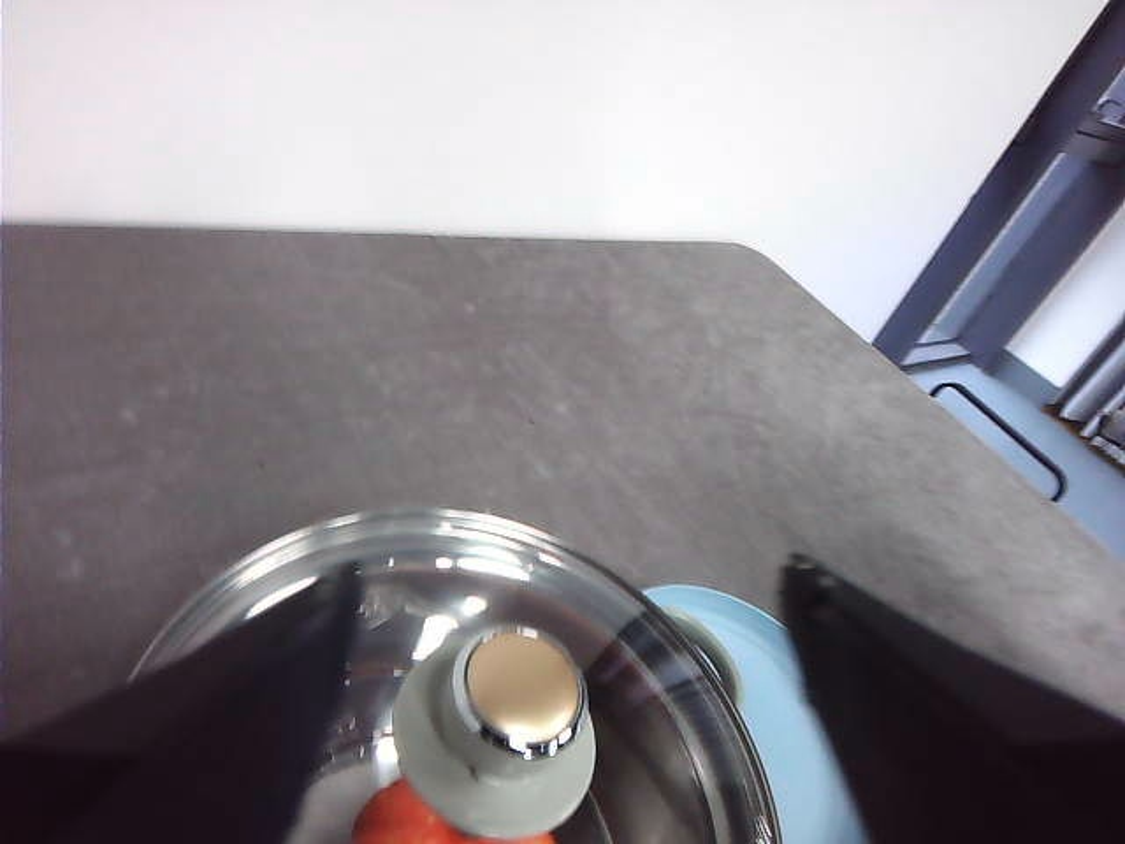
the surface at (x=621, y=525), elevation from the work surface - 0.0 inches
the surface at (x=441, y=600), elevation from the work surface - 3.9 inches
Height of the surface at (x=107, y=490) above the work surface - 0.0 inches
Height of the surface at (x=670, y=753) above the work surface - 4.5 inches
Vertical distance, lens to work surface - 15.9 inches
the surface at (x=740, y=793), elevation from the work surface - 5.2 inches
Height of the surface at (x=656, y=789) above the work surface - 4.0 inches
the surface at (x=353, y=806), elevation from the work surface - 2.1 inches
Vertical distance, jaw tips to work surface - 12.0 inches
